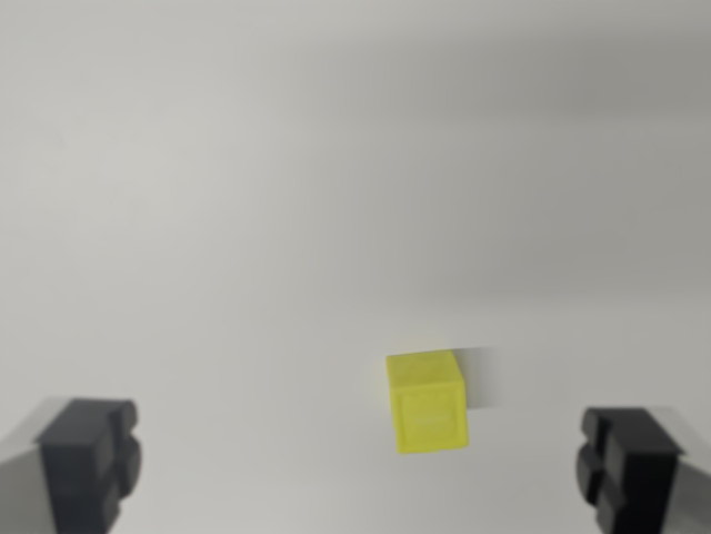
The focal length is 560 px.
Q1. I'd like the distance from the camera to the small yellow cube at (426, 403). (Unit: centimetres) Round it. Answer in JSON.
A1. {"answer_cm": 42}

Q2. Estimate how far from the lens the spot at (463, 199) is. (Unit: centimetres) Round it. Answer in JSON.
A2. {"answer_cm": 42}

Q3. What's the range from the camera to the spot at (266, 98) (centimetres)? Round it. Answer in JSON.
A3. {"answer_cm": 40}

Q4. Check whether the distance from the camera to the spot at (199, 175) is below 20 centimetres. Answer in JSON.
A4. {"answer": false}

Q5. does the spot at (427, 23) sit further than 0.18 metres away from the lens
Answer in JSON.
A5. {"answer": true}

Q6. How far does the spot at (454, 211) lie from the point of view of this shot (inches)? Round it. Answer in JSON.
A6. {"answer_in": 17}

